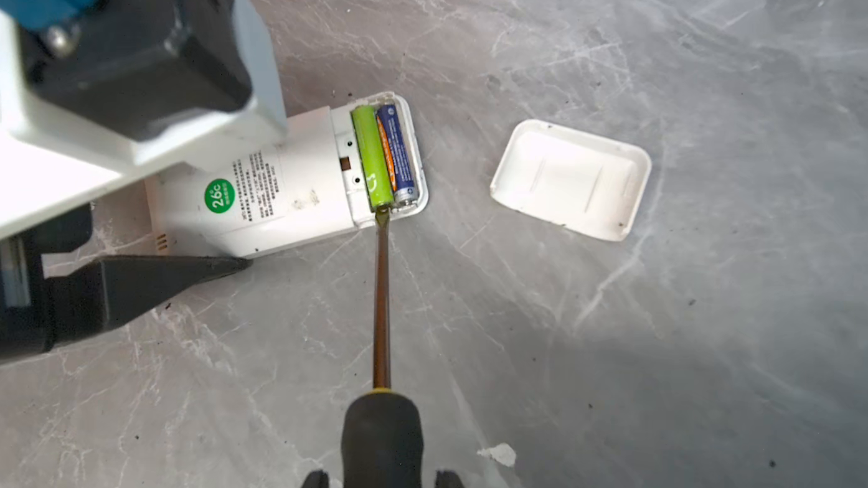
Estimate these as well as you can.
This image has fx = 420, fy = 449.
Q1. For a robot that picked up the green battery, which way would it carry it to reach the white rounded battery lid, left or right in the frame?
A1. right

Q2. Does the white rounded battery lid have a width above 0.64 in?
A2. Yes.

